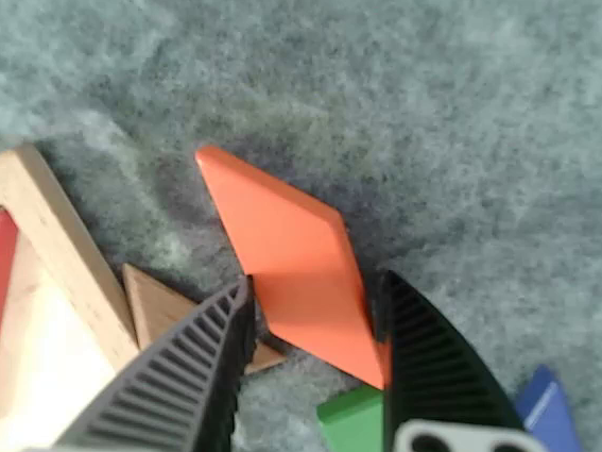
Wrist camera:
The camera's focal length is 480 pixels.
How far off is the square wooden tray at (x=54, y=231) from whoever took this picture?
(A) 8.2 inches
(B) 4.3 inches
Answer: B
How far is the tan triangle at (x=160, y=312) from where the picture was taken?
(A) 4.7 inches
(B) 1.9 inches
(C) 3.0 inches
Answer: A
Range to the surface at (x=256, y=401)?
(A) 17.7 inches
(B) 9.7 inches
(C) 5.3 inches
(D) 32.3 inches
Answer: C
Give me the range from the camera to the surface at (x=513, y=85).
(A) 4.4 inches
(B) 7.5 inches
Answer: A
